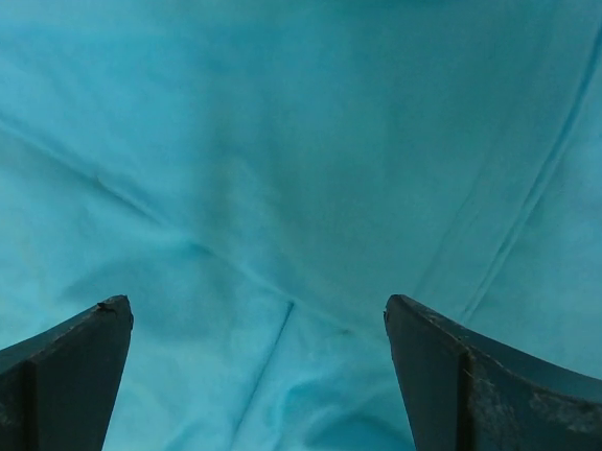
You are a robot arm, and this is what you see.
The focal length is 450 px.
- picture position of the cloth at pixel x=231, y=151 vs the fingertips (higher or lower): Higher
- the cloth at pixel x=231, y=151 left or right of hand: Left
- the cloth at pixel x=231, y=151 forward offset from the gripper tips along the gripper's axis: 8.5 centimetres
